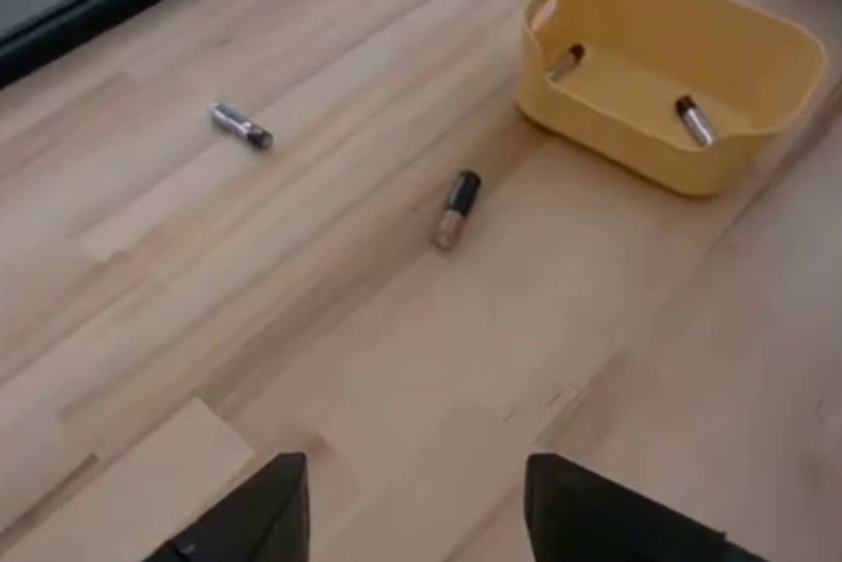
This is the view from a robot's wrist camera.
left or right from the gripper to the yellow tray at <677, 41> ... right
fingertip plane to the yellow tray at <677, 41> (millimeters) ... 371
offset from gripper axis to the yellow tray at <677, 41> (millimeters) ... 187 right, then 95 up
